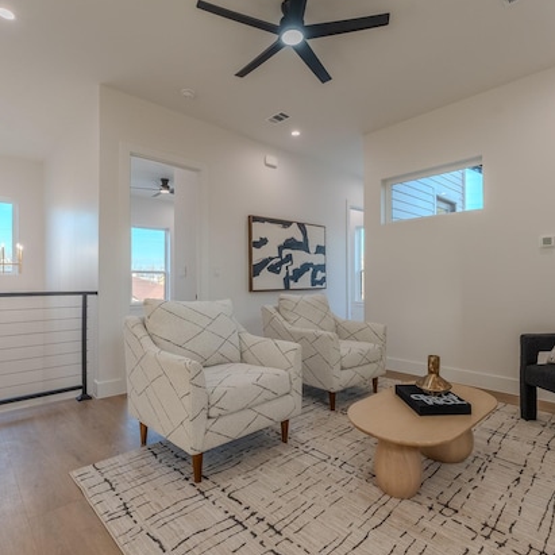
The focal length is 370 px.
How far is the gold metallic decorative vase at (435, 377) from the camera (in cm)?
212.5
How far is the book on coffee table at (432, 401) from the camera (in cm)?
188.3
